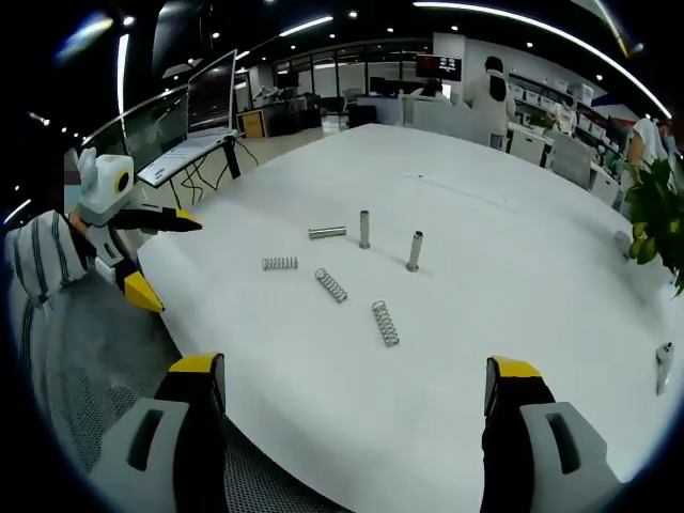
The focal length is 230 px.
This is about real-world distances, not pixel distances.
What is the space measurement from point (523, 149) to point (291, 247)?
2.77 metres

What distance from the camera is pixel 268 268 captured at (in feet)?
1.05

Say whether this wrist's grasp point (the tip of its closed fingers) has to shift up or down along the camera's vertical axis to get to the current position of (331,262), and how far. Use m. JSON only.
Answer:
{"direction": "up", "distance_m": 0.060}

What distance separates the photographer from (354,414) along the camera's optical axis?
171 millimetres

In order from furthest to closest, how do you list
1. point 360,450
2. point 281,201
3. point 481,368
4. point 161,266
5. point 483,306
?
point 281,201 > point 161,266 > point 483,306 > point 481,368 > point 360,450

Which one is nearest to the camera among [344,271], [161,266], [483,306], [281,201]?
[483,306]

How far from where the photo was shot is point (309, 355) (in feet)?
0.72

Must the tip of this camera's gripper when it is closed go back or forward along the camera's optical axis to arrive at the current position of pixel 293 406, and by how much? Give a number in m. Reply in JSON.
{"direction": "forward", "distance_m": 0.051}

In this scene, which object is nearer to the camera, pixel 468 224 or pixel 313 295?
pixel 313 295

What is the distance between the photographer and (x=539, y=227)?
0.39 metres

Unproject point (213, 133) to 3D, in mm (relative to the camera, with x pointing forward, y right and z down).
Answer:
(542, -443, -411)

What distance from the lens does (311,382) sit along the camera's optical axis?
0.644ft

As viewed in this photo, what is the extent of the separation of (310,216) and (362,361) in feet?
0.98

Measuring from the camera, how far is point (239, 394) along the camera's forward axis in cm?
18.1

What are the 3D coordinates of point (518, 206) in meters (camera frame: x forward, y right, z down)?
(0.457, 0.434, -0.141)

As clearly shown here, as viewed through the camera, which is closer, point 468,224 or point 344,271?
point 344,271

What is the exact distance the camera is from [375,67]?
3076 millimetres

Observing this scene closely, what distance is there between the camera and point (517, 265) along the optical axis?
0.990 feet

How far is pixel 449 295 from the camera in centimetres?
26.9

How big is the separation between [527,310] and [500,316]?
5.2 centimetres

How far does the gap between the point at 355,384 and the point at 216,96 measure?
0.80 meters

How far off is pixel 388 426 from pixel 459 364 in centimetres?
9.7

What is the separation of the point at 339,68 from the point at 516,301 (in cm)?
490.0

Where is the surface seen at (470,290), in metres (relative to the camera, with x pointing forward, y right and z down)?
(0.273, 0.161, 0.039)

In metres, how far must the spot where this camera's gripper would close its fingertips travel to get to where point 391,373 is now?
0.10

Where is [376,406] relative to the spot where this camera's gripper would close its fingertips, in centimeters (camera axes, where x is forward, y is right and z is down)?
(5.0, 1.9, 7.2)

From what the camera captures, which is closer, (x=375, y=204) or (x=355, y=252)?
(x=355, y=252)
